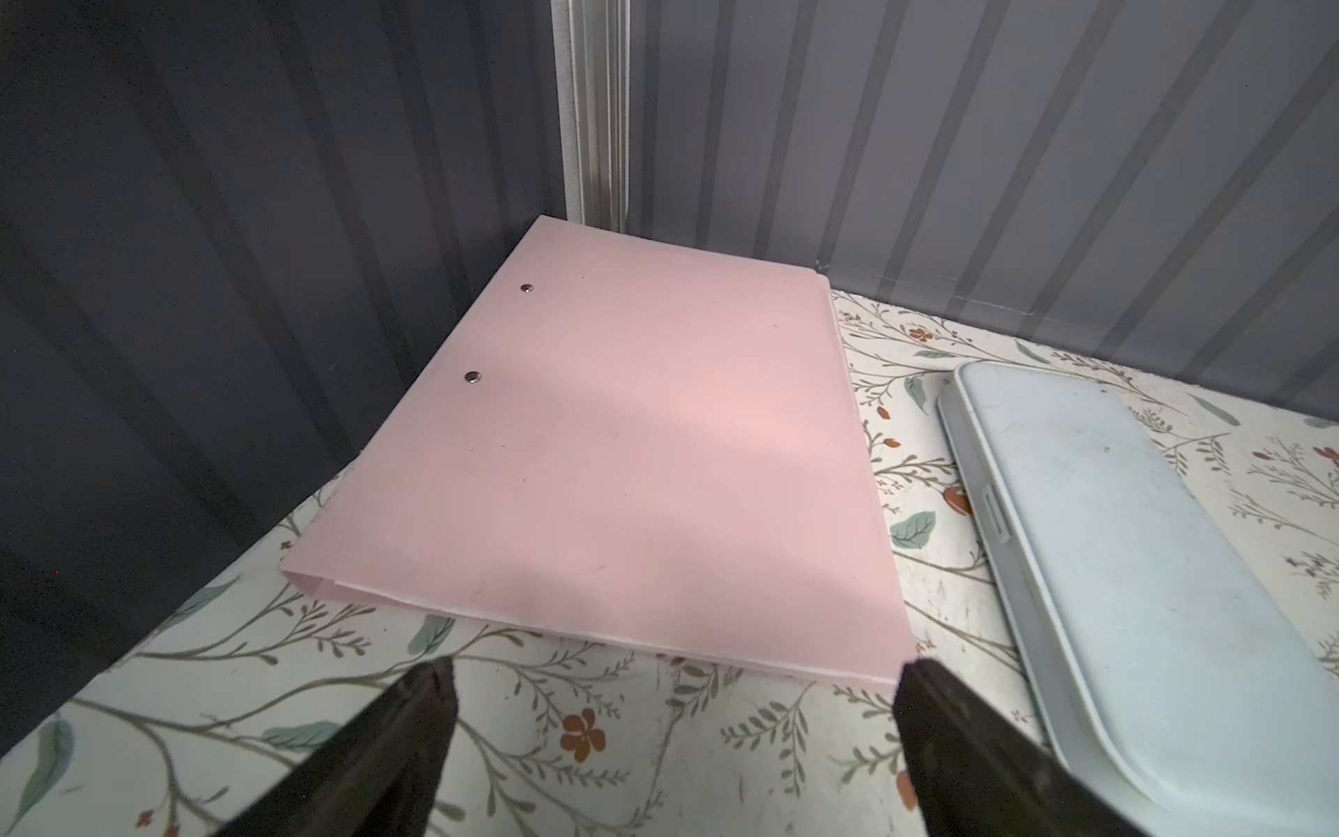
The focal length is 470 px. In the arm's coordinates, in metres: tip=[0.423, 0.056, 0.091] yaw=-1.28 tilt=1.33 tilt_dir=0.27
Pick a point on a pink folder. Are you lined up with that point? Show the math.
Pink folder: pixel (637, 450)
Spot straight below the gripper: (655, 795)
Offset right in the image ≈ -0.012 m
Offset up in the image ≈ 0.127 m
Image right, in the arm's axes = (cos(yaw), sin(yaw)) = (cos(-1.28), sin(-1.28)) = (0.287, -0.958)
Image up, in the arm's axes = (-sin(yaw), cos(yaw)) = (0.958, 0.287)
Move = offset right × image right + offset up × image up = -0.012 × (0.287, -0.958) + 0.127 × (0.958, 0.287) = (0.118, 0.048) m
New position = tip + move = (0.423, 0.056) + (0.118, 0.048) = (0.541, 0.104) m
Distance to move = √(0.118² + 0.048²) = 0.127 m
Lined up (within 0.02 m)? 0.127 ≥ 0.02, so no
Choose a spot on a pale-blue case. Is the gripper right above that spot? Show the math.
Pale-blue case: pixel (1130, 550)
Spot straight below the gripper: (655, 795)
Offset right in the image ≈ 0.185 m
Offset up in the image ≈ 0.069 m
Image right, in the arm's axes = (cos(yaw), sin(yaw)) = (cos(-1.28), sin(-1.28)) = (0.287, -0.958)
Image up, in the arm's axes = (-sin(yaw), cos(yaw)) = (0.958, 0.287)
Move = offset right × image right + offset up × image up = 0.185 × (0.287, -0.958) + 0.069 × (0.958, 0.287) = (0.119, -0.157) m
New position = tip + move = (0.423, 0.056) + (0.119, -0.157) = (0.542, -0.101) m
Distance to move = √(0.119² + (-0.157)²) = 0.197 m
Lined up (within 0.02 m)? 0.197 ≥ 0.02, so no
